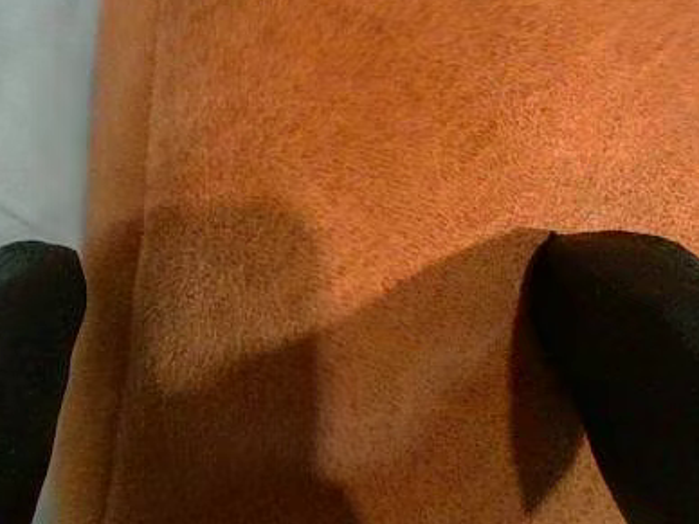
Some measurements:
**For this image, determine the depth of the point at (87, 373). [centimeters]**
9.3 centimeters

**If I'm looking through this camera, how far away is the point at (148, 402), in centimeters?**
8.8 centimeters

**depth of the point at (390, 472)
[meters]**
0.095 meters

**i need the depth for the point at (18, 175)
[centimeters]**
15.2 centimeters

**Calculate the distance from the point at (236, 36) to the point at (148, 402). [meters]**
0.047 meters

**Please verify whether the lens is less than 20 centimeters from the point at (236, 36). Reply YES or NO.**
YES

